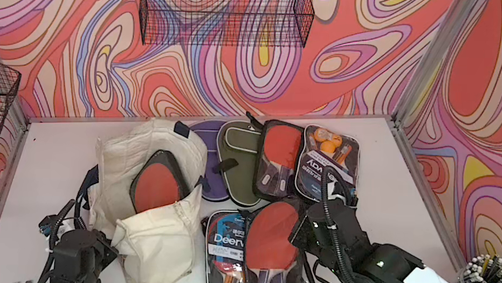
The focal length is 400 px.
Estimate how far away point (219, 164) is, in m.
1.072
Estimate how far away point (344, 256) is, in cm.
58.7
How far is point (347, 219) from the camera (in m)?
0.588
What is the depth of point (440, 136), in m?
1.070
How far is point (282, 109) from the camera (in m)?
1.239
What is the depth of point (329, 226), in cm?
58.5
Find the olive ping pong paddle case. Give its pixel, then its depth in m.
(240, 146), 1.103 m
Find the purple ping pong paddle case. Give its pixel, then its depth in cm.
(218, 190), 104.3 cm
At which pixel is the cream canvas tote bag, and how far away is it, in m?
(155, 246), 0.816 m
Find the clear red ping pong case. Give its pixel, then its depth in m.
(280, 154), 1.085 m
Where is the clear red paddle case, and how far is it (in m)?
(160, 182), 0.993 m
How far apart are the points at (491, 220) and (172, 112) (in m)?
0.872
